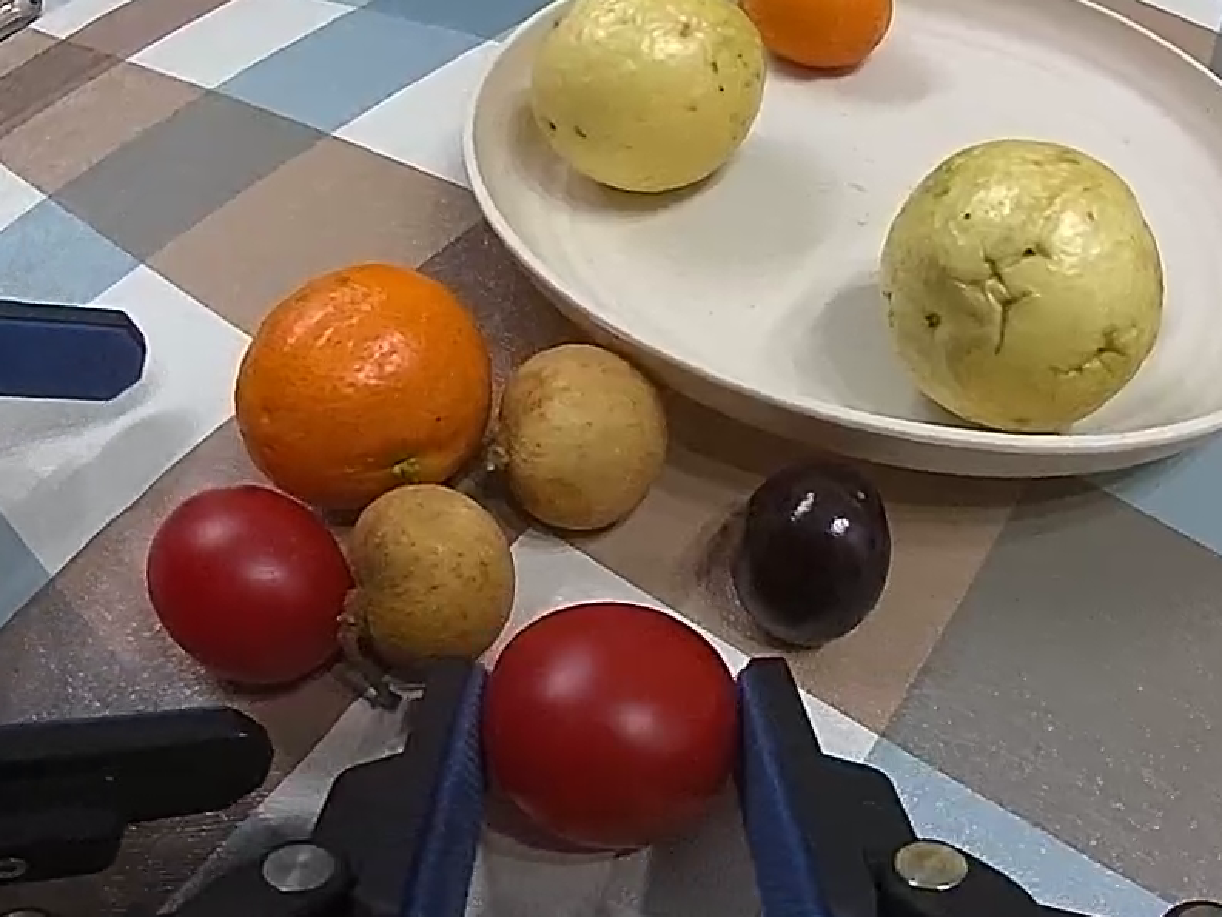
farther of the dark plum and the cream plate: The cream plate
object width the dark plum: 0.9 in
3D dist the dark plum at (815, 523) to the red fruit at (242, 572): 3.1 in
